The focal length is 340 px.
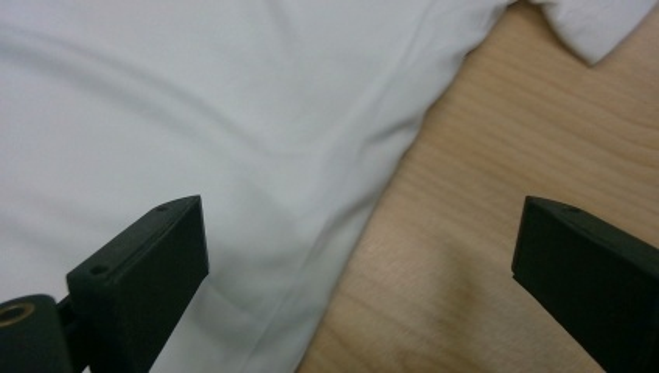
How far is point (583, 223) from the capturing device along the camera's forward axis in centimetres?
7.5

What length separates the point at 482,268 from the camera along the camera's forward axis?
0.144 m

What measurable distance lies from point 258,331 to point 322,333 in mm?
26

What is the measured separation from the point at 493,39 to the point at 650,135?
3.52 inches

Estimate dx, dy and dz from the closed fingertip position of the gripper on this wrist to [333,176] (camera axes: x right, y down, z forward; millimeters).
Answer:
(-7, -11, 40)

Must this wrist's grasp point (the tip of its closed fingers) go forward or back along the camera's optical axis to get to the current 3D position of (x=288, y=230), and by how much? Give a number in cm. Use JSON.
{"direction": "forward", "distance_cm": 3.3}

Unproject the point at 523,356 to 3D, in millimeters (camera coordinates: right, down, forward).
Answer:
(76, 67, 132)

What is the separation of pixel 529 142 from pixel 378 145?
2.95 inches

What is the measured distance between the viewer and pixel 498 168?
0.159 metres

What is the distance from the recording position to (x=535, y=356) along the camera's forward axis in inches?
5.17

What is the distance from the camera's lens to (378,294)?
14.1cm

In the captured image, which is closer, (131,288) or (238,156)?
(131,288)

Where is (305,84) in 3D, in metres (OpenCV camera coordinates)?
(-0.012, -0.052, 0.173)

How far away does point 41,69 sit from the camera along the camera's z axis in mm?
178

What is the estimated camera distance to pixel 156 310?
6.9cm

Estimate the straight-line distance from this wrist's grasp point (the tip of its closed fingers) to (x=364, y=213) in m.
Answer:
0.039

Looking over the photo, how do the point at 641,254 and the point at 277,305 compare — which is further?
the point at 277,305

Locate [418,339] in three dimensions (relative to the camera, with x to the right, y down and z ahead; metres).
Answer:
(0.036, 0.061, 0.134)

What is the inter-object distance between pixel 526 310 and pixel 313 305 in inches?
3.43

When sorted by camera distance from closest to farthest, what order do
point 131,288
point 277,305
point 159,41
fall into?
point 131,288, point 277,305, point 159,41

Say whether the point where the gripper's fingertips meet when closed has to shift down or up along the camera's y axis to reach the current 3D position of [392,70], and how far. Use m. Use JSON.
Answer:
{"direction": "up", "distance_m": 0.065}

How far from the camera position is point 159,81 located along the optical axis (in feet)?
0.571

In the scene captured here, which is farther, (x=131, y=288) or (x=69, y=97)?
(x=69, y=97)

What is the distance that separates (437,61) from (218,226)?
5.27 inches

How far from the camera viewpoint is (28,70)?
0.177m

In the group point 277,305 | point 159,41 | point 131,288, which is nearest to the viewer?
point 131,288
